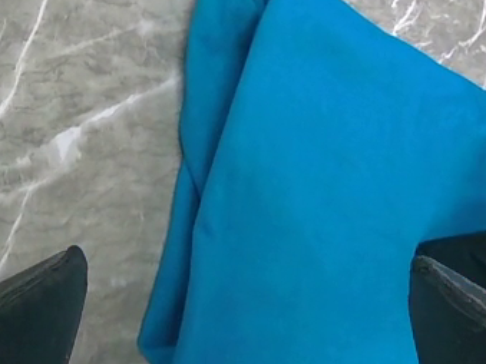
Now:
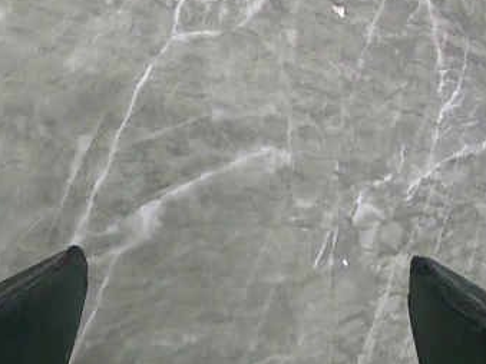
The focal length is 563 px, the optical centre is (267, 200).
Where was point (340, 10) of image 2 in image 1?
out of view
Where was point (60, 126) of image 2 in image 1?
out of view
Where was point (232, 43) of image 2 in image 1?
out of view
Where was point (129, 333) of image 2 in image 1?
hidden
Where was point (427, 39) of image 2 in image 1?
out of view
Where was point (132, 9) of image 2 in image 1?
out of view
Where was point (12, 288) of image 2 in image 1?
on the gripper
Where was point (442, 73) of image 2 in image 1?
out of view
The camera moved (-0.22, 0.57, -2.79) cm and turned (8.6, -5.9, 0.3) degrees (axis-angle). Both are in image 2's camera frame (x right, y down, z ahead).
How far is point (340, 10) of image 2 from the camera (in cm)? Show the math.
Match in image 1: out of view, so can't triangulate
Depth ≈ 35.4 cm
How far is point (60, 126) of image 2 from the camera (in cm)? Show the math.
Match in image 1: out of view, so can't triangulate
Depth ≈ 24.8 cm
